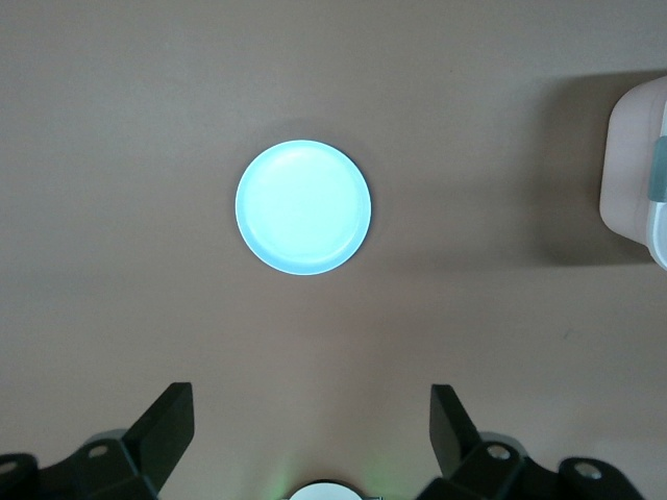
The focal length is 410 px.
> Tell me the distance between the spot at x=450, y=70 and the spot at x=549, y=405.
A. 11.5 inches
B. 6.3 inches
C. 20.9 inches
C.
> If I drew a straight line from the spot at x=488, y=93 to the spot at x=41, y=308, how long would it be?
A. 28.5 inches
B. 17.9 inches
C. 45.4 inches
A.
> How far is the spot at x=146, y=83 from the spot at x=171, y=106?
A. 1.7 inches
B. 0.9 inches
C. 3.2 inches
A.
> Which one is less deep in the scene, the spot at x=459, y=466 or the spot at x=146, y=83?
A. the spot at x=459, y=466
B. the spot at x=146, y=83
A.
